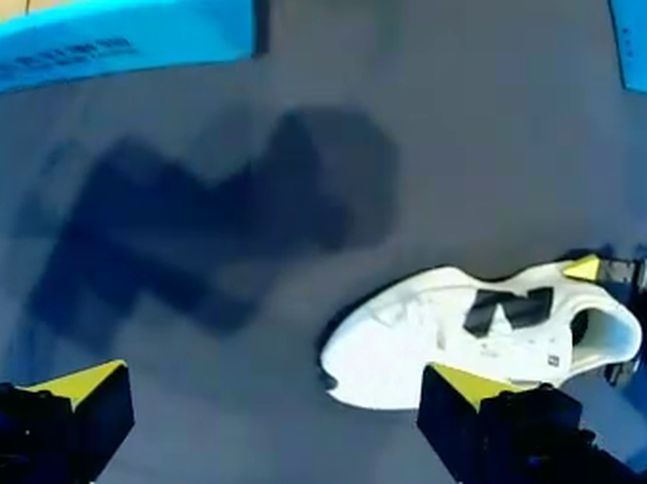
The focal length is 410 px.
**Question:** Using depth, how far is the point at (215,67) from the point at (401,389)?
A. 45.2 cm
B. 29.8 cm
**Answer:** B

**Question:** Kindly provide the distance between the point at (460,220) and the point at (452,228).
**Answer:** 1.0 cm

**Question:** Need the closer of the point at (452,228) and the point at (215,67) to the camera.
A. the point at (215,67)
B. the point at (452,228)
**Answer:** A

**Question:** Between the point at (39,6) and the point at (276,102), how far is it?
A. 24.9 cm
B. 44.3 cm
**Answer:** A

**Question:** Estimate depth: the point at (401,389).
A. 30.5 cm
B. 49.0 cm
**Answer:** A

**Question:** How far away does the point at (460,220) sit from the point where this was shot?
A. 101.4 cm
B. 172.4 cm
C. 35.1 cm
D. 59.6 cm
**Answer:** C

